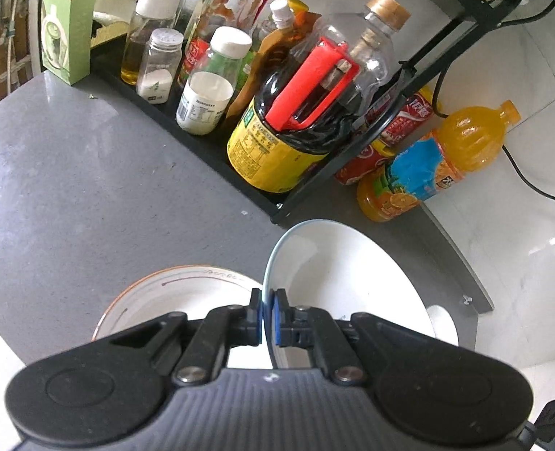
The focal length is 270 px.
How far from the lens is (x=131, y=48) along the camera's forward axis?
9.68 inches

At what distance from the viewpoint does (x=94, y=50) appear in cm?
27.4

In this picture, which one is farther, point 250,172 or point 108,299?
point 250,172

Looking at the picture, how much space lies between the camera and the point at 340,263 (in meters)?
0.22

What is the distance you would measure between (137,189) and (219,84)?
14.6cm

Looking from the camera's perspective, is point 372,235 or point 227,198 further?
point 372,235

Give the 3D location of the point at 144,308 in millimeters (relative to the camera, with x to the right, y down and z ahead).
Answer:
(-114, 71, 203)

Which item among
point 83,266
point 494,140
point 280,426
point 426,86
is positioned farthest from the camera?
point 426,86

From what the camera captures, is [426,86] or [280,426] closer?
[280,426]

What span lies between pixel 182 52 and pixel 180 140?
12.3 centimetres

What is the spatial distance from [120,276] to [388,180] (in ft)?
1.18

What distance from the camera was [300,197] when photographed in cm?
27.9

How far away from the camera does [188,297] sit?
0.23 meters

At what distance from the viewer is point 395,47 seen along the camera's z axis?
28.0 cm

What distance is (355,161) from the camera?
0.38 metres

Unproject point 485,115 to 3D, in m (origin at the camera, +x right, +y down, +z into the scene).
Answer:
(0.259, -0.138, 0.239)

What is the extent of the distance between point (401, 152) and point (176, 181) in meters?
0.31

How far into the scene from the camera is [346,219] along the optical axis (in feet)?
1.30

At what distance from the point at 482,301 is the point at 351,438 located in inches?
27.52

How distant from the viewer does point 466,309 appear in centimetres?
51.0

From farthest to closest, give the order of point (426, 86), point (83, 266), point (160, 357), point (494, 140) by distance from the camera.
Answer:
point (426, 86), point (494, 140), point (83, 266), point (160, 357)

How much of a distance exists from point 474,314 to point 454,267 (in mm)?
185

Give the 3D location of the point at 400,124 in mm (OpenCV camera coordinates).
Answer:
(165, -135, 315)
